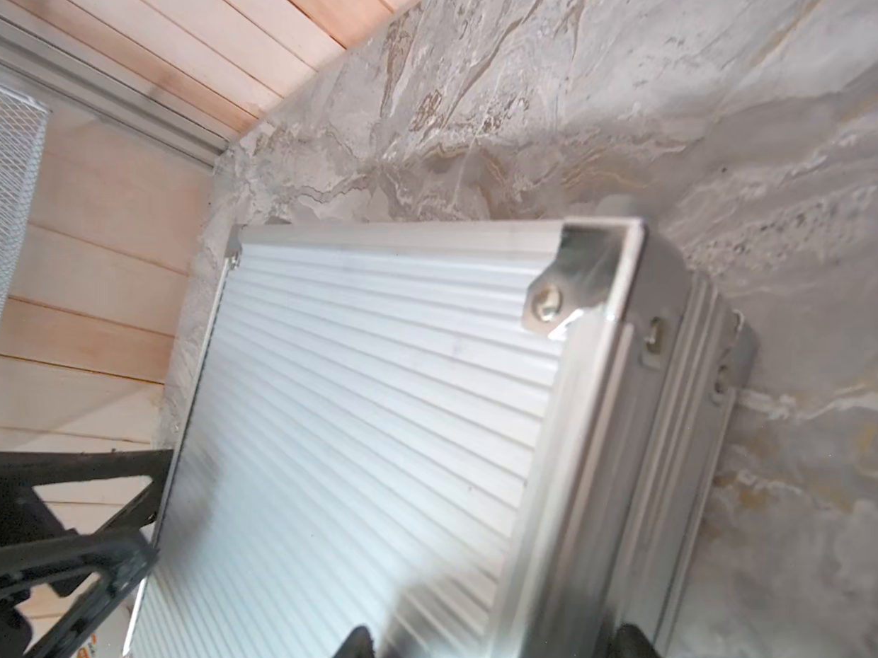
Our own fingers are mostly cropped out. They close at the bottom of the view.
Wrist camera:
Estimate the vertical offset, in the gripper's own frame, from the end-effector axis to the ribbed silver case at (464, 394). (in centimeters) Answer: up by 4.4
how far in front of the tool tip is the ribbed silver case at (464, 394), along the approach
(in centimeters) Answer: 2.1
